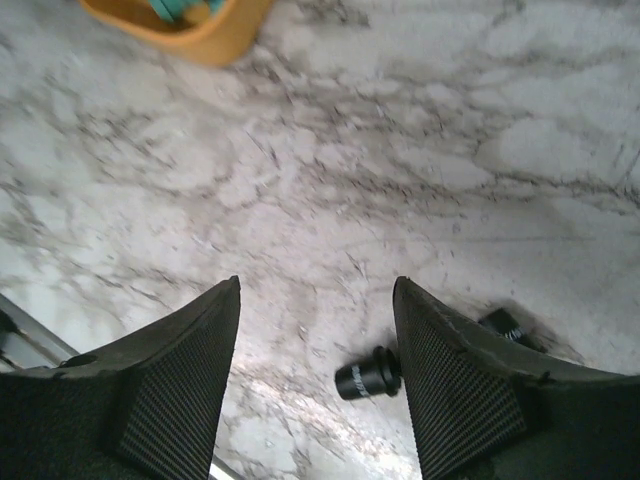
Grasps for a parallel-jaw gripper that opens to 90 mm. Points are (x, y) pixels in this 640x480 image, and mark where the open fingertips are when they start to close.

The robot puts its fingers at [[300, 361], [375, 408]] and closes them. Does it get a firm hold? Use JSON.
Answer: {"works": false, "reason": "slips"}

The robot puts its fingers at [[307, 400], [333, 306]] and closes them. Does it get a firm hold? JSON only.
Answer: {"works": false, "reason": "misses"}

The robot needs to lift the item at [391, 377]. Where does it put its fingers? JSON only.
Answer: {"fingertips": [[333, 349], [411, 398]]}

